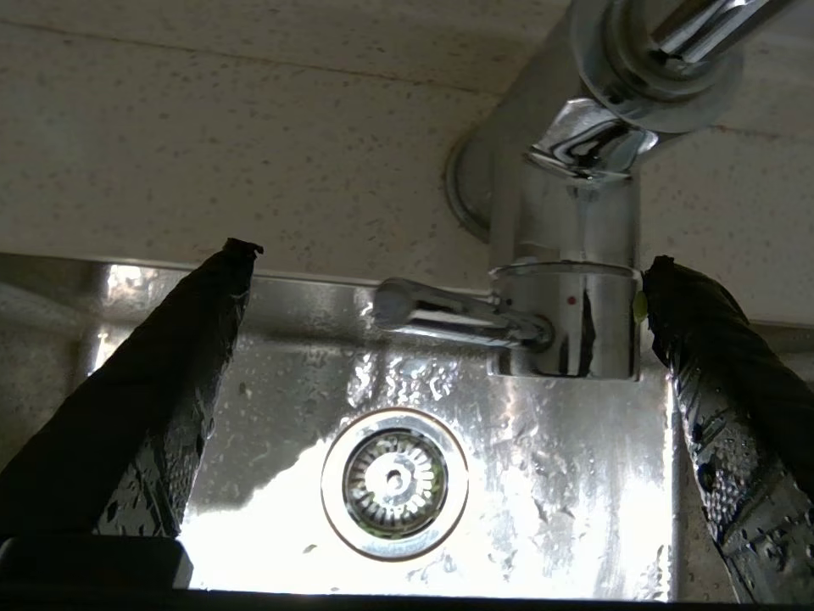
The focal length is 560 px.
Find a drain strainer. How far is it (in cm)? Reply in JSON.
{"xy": [394, 478], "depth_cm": 43.5}
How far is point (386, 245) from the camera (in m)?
0.235
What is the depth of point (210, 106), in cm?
22.7
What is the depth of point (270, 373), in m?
0.419
